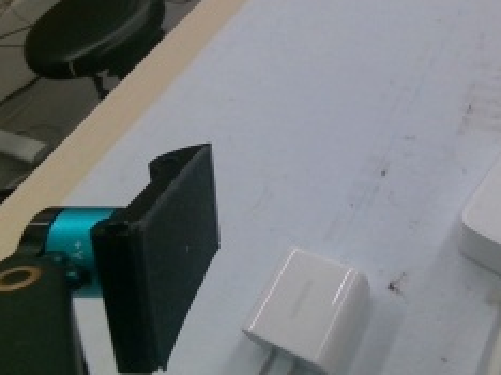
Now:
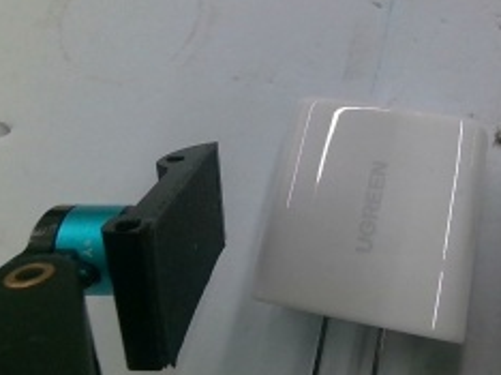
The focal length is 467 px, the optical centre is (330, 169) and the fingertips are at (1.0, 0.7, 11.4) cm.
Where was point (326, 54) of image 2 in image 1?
[317, 226]
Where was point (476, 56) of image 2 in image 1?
[392, 240]
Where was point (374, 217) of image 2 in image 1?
[300, 304]
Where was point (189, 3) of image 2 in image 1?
[260, 187]
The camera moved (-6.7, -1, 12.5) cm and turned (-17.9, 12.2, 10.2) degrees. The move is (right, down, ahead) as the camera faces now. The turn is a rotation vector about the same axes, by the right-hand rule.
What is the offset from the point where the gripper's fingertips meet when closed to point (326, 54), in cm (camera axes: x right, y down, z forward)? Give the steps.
Same point in image 1: (317, 226)
Lens distortion: small
Without the rotation = (317, 226) rotated by (17.9, -12.2, -10.2) degrees = (212, 89)
Disparity in x = 212 - 326 = -114 px
Pixels from centre = 212 - 330 = -118 px
Depth = (focal length * move right - pixels from centre * move ahead) / disparity = (467 * (-6.7) - (-118) * 12.5) / (-114) = (-3128.9 - (-1475)) / (-114) = -1653.9 / (-114) = 14.5 cm
Right of the camera = (x - centre x) * depth / focal length = (326 - 330) * 14.5 / 467 = -0.1 cm
Down from the camera = (y - centre y) * depth / focal length = (54 - 169) * 14.5 / 467 = -3.6 cm
From the fingertips = (right, down, depth) - fingertips = (-0.1, -3.6, 14.5) - (1.0, 0.7, 11.4) = (-1.1, -4.3, 3.1) cm
Would the fingertips close on that exact spot? no
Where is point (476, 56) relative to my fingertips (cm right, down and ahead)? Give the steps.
Same point in image 1: (392, 240)
Lens distortion: small
Without the rotation = (392, 240) rotated by (17.9, -12.2, -10.2) degrees = (290, 90)
Disparity in x = 290 - 476 = -186 px
Pixels from centre = 290 - 330 = -40 px
Depth = (focal length * move right - pixels from centre * move ahead) / disparity = (467 * (-6.7) - (-40) * 12.5) / (-186) = (-3128.9 - (-500)) / (-186) = -2628.9 / (-186) = 14.1 cm
Right of the camera = (x - centre x) * depth / focal length = (476 - 330) * 14.1 / 467 = 4.4 cm
Down from the camera = (y - centre y) * depth / focal length = (56 - 169) * 14.1 / 467 = -3.4 cm
From the fingertips = (right, down, depth) - fingertips = (4.4, -3.4, 14.1) - (1.0, 0.7, 11.4) = (3.4, -4.1, 2.7) cm
Would the fingertips close on that exact spot? no
